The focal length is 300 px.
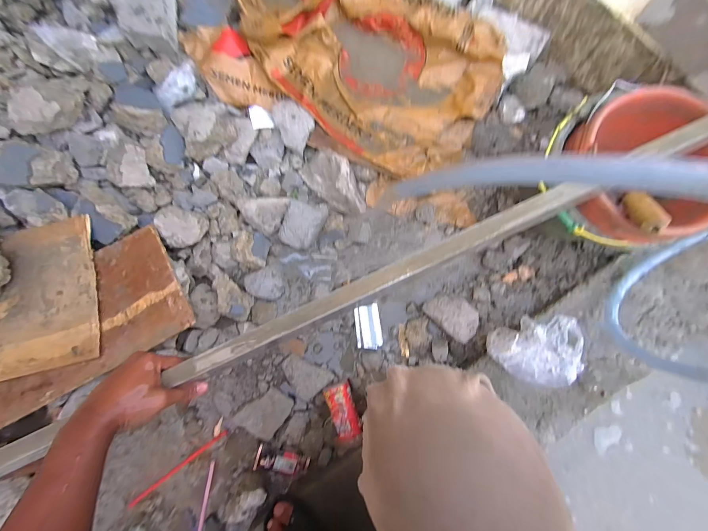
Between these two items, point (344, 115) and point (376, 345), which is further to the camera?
point (344, 115)

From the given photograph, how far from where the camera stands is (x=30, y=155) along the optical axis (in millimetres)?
633

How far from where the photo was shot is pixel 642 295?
0.63 meters

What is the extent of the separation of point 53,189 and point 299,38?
665 millimetres

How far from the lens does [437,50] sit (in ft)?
2.46

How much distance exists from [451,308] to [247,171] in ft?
1.90

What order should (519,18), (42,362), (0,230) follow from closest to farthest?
1. (42,362)
2. (0,230)
3. (519,18)

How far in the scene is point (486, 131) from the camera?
758mm

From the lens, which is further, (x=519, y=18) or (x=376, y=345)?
(x=519, y=18)

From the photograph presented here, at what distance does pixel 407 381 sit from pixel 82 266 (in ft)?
2.33

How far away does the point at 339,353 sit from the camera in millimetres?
682

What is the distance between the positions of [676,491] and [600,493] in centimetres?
16.1

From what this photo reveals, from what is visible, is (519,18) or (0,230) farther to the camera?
(519,18)

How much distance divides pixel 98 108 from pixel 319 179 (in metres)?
0.55

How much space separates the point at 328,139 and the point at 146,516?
0.94m

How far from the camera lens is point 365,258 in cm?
71.4

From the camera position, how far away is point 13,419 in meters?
0.59

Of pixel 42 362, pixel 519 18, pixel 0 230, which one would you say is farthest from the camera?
pixel 519 18

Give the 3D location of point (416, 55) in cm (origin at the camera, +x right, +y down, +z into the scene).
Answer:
(15.6, -52.4, 75.5)

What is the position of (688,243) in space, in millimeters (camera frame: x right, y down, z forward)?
(641, -42, 581)

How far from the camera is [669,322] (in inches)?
24.19

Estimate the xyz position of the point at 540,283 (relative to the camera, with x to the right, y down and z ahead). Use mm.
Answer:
(418, 41, 680)

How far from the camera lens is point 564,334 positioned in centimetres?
60.6
